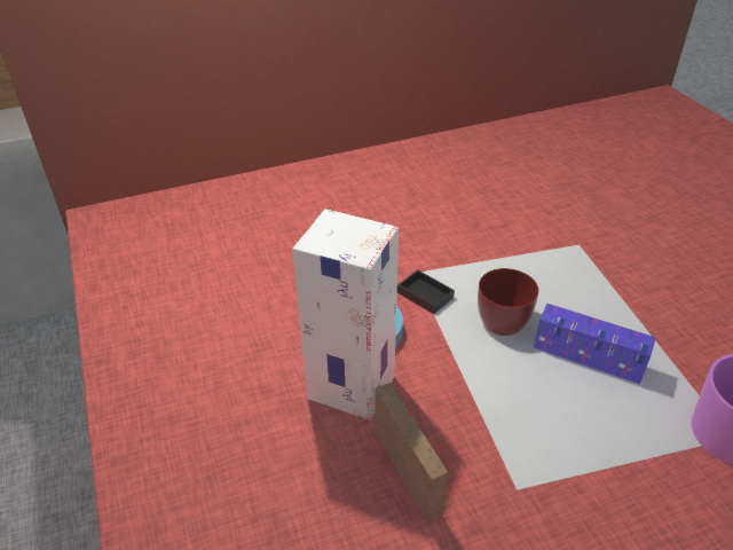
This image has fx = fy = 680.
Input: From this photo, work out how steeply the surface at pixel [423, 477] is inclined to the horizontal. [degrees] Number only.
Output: 89
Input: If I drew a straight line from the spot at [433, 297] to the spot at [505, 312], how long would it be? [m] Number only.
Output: 0.135
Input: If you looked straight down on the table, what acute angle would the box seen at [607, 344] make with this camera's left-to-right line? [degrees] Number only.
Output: 28
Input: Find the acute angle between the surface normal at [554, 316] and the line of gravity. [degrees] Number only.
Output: 1
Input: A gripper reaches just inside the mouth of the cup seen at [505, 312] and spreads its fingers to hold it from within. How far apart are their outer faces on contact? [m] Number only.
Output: 0.078
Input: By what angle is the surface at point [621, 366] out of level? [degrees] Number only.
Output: 90
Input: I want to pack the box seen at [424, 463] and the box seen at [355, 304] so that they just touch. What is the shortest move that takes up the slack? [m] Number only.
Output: 0.017
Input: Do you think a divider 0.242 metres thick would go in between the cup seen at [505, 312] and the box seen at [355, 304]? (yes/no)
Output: no
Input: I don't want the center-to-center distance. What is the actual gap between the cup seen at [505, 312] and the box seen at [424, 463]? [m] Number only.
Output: 0.206
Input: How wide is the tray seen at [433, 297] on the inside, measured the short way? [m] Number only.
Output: 0.042
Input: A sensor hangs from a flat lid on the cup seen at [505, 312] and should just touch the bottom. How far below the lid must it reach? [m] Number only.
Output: 0.063
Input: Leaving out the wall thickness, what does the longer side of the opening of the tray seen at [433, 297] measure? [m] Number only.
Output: 0.064
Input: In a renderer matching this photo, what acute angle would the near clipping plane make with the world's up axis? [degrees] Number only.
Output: 40
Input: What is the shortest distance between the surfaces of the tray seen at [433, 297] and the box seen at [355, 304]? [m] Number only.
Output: 0.132
